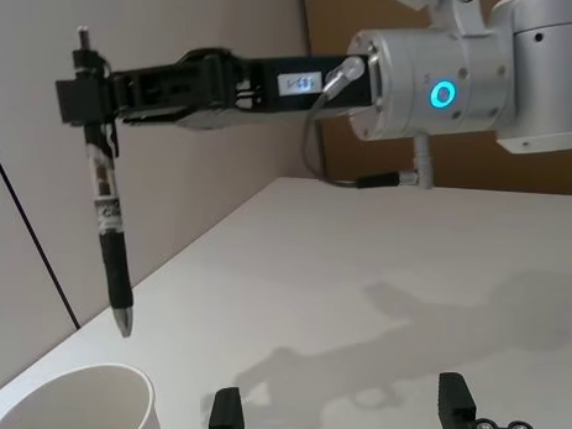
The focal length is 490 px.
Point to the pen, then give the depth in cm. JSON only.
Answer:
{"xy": [105, 224], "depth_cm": 23.7}

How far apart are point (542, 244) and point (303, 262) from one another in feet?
0.94

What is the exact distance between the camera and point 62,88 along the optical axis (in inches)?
8.83

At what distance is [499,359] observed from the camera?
0.40m

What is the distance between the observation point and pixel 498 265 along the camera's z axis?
0.53 metres

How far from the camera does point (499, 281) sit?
50.0 centimetres

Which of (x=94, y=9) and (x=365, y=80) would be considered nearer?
(x=365, y=80)

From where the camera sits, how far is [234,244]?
67.6 cm

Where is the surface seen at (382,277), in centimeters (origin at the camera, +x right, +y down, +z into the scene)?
(10.9, 7.1, 54.3)

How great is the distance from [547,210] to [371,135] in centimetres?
46.1

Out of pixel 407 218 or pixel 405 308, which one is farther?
pixel 407 218

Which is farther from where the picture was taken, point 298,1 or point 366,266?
point 298,1

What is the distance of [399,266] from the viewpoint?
0.56 meters

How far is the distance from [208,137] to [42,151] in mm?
249

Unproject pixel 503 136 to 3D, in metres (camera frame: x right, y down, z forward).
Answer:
(0.129, -0.046, 0.281)

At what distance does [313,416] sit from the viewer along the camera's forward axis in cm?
37.8

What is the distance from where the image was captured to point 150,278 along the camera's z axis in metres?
0.62

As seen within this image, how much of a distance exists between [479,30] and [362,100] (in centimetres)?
7.5
